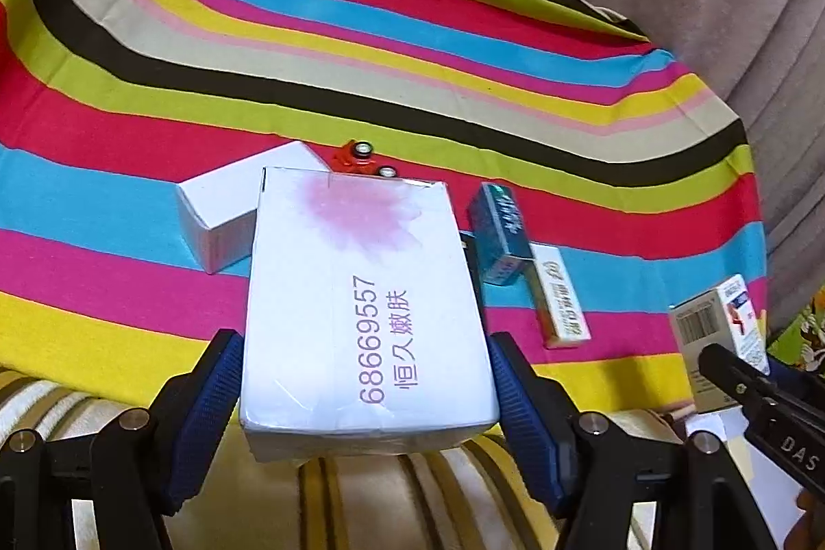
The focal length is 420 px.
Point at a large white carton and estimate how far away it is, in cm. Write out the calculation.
Position in the image: (363, 335)
Endpoints: (247, 315), (476, 305)
Size in pixels = sqrt((476 - 247)^2 + (315 - 305)^2) = 229 px
True size: about 6.2 cm
Depth = focal length * true size / size in pixels = 420 * 6.2 / 229 = 11.4 cm
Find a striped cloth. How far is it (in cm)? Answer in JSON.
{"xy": [165, 33], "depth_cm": 36.5}
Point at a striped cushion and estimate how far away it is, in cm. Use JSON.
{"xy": [432, 546], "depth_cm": 11.4}
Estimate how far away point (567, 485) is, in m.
0.060
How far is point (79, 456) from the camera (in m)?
0.062
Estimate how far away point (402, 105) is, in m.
0.401
